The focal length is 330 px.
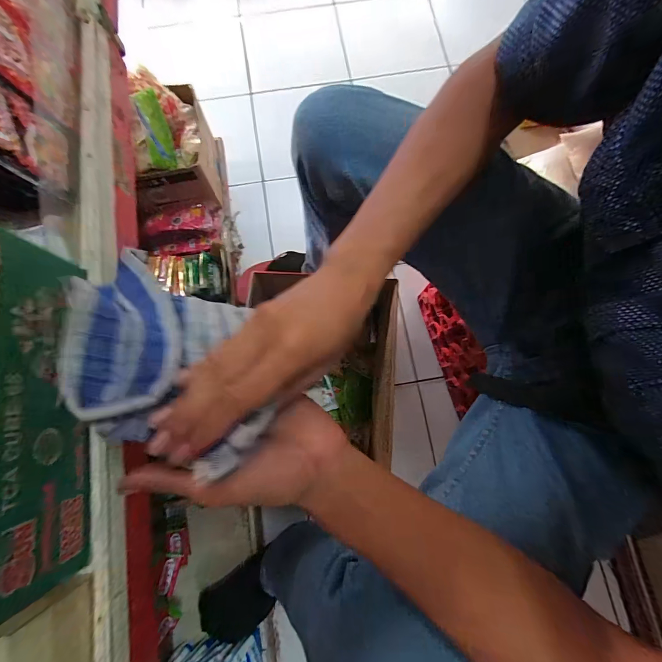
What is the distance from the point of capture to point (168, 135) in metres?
0.666

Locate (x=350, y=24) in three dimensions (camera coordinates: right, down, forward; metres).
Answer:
(0.064, -1.005, 1.070)

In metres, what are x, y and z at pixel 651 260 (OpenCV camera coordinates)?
(0.215, -0.047, 0.219)

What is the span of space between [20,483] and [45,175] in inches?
10.00

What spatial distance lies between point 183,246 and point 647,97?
0.756 metres

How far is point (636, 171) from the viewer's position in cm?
21.2

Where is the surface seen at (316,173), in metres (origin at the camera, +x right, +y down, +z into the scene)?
(-0.016, -0.172, 0.357)

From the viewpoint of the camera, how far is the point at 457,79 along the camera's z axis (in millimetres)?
297

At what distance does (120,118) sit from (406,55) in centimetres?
121.8

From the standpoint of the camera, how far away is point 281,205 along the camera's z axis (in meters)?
0.849

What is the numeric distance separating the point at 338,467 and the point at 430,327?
0.605 m

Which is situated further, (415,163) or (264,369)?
(415,163)

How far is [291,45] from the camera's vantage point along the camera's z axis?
1.094m

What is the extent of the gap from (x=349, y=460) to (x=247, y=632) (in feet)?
1.954

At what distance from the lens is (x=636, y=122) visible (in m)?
0.200

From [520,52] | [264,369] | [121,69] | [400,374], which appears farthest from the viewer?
[400,374]

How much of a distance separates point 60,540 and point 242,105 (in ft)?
3.629

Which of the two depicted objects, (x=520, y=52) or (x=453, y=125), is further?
(x=453, y=125)

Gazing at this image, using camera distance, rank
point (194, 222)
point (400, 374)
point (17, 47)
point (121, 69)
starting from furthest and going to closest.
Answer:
point (400, 374)
point (194, 222)
point (121, 69)
point (17, 47)

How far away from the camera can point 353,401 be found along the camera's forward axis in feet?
2.221

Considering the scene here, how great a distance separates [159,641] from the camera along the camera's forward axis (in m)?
0.489

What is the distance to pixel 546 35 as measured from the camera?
0.757 feet

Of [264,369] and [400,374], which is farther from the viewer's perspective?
[400,374]
